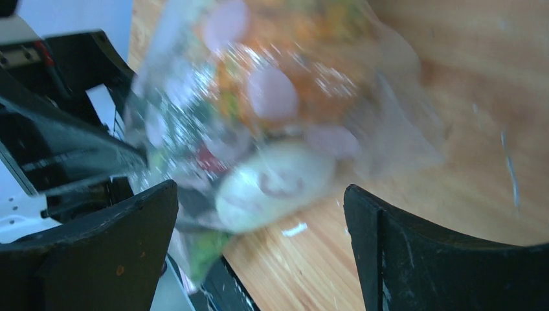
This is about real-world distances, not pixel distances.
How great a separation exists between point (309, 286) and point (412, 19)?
21.2 cm

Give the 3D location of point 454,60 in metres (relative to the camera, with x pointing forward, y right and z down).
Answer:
(0.149, 0.099, -0.050)

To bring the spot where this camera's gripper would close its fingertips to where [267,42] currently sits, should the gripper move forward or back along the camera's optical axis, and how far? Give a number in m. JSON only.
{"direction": "back", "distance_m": 0.023}

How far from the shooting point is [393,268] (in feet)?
0.29

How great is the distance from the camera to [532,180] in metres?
0.13

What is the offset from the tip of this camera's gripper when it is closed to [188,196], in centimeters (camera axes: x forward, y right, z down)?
(2.9, -4.7, 0.9)

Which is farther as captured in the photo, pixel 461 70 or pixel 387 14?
pixel 387 14

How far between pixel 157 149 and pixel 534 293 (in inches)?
7.14

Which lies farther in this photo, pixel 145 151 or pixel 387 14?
pixel 145 151

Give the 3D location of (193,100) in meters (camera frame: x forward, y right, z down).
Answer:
(0.148, -0.042, -0.028)

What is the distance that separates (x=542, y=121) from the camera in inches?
4.92

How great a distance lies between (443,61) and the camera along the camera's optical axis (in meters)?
0.15

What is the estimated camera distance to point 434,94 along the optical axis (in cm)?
15.7

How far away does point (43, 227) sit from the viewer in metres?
0.38

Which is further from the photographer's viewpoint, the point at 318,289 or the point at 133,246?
the point at 318,289

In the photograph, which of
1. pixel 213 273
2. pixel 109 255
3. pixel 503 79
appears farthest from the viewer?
pixel 213 273

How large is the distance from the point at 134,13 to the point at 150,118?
48.8 centimetres

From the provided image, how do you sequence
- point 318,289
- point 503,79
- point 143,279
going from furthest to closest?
point 318,289 → point 503,79 → point 143,279

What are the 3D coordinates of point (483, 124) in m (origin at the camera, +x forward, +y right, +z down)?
(0.141, 0.108, -0.015)

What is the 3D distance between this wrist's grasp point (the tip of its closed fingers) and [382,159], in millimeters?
85

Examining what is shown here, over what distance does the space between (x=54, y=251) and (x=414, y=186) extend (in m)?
0.17

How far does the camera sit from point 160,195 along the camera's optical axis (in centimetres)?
12.5

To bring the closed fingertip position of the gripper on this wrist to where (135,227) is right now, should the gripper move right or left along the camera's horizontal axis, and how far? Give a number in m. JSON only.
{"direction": "left", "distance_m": 0.044}

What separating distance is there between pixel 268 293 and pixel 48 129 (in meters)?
0.23

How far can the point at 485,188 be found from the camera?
5.58 inches

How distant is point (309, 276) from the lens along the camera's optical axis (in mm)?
236

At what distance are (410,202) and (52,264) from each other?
0.17 meters
